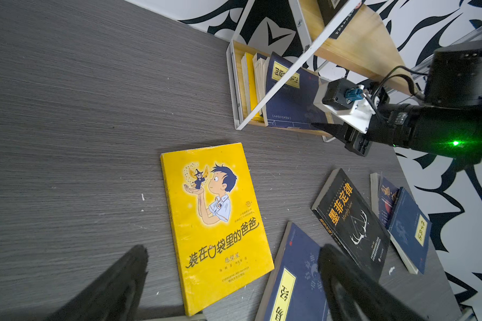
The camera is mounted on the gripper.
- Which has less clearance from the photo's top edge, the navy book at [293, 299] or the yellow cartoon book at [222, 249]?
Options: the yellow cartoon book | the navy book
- the yellow cartoon book
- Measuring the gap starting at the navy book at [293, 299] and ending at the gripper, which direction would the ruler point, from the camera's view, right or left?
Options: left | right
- left
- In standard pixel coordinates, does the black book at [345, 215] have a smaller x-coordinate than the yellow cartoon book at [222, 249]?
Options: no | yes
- no
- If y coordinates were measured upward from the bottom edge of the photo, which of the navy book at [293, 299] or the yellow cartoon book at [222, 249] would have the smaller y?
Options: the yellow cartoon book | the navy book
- the navy book
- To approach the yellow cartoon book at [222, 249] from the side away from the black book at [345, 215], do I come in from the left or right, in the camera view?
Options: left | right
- left
